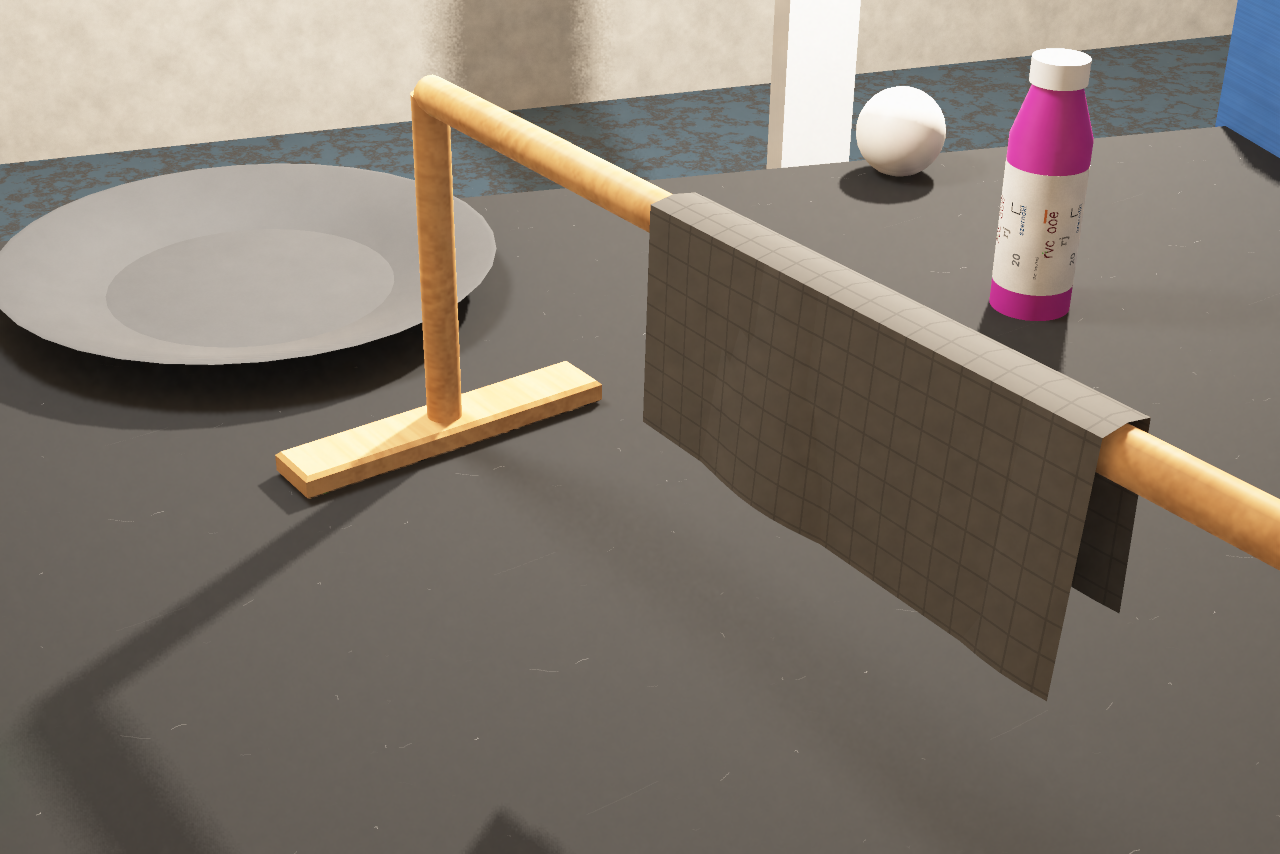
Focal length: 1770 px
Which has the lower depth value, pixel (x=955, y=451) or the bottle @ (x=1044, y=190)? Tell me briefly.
Pixel (x=955, y=451) is the nearer one.
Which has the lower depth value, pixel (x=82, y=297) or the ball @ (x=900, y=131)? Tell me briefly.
Pixel (x=82, y=297) is the nearer one.
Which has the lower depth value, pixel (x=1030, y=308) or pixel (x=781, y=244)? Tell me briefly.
Pixel (x=781, y=244) is the nearer one.
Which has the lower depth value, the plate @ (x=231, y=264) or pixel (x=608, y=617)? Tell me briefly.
Pixel (x=608, y=617) is the nearer one.
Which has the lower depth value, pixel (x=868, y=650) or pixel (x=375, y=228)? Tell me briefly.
Pixel (x=868, y=650) is the nearer one.
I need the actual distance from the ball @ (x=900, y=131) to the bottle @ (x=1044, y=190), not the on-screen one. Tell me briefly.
It comes to 7.9 inches.
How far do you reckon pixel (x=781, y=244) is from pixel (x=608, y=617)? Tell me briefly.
Estimated: 7.5 inches.
